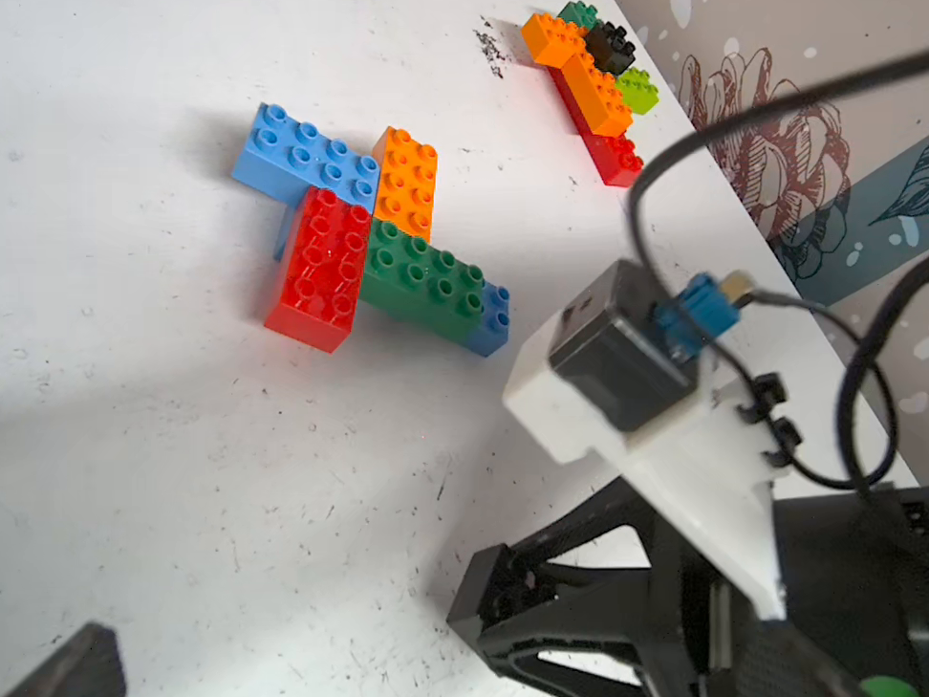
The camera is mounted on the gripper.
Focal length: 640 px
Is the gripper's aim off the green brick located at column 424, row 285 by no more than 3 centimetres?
No
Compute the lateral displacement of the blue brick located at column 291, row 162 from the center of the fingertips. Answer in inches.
Left 2.4 inches
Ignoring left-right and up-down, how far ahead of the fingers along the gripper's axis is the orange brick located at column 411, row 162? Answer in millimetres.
Approximately 266 millimetres
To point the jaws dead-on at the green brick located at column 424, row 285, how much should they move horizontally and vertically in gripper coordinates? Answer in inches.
Left 0.1 inches / down 1.9 inches
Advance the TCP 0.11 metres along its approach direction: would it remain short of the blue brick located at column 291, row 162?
Yes
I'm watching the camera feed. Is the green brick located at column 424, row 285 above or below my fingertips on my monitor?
Above
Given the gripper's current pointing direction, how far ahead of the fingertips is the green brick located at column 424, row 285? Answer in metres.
Approximately 0.207 metres
